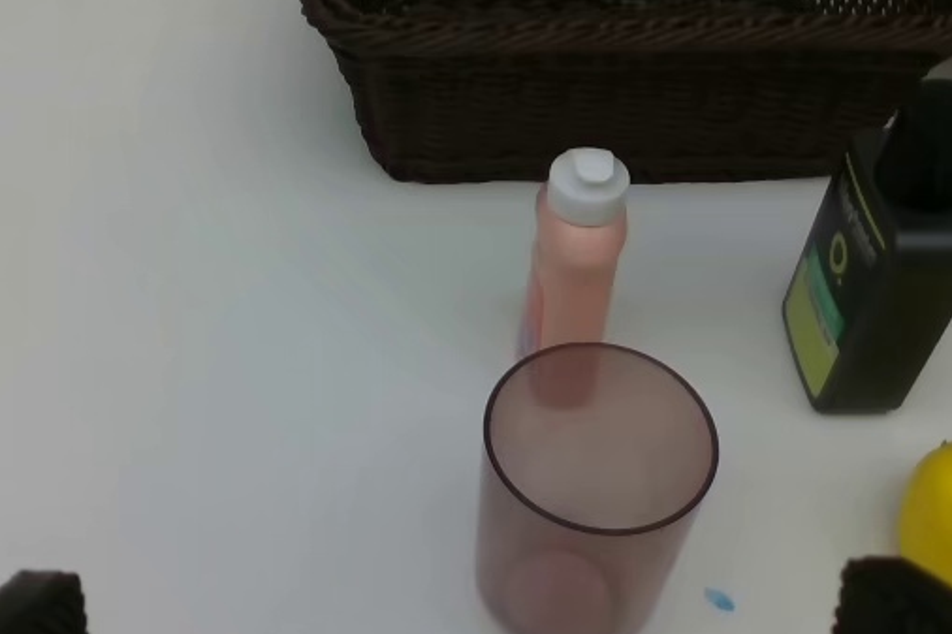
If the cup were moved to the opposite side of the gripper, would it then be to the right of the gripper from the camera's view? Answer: no
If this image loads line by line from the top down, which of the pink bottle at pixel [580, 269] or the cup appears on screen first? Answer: the pink bottle
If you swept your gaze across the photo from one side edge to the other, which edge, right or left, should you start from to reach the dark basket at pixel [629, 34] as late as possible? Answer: left
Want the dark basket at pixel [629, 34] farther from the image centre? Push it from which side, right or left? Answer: left
